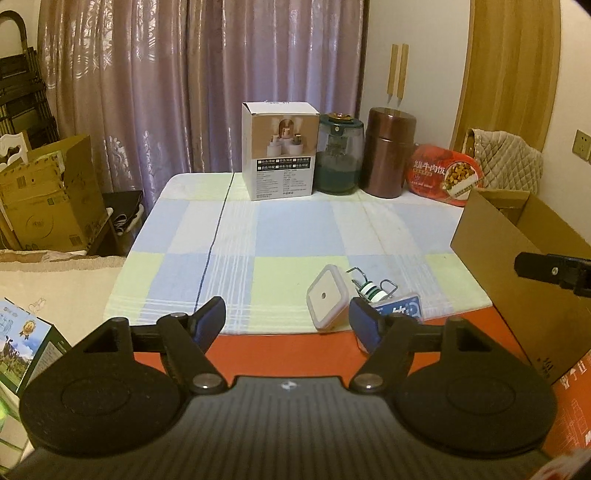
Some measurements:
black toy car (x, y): Not in this picture.
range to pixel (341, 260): 432 millimeters.
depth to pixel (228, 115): 1286 millimeters.
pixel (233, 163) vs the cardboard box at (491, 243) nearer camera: The cardboard box at (491, 243).
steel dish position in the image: Not found.
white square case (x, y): (327, 295)
